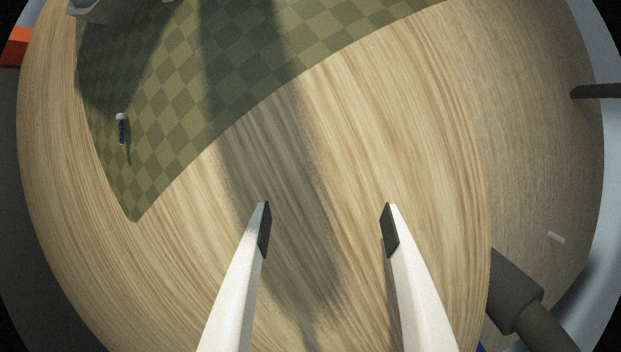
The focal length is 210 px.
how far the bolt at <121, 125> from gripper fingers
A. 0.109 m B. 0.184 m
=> B
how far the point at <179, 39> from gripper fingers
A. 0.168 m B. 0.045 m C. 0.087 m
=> A
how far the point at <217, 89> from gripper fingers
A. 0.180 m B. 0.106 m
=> B
